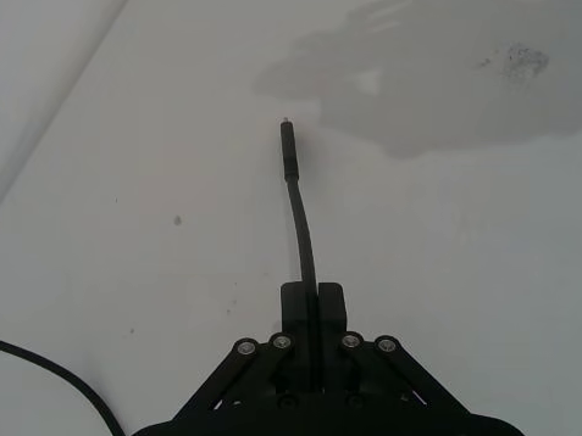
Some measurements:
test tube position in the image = no test tube in this image
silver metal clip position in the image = silver metal clip not visible
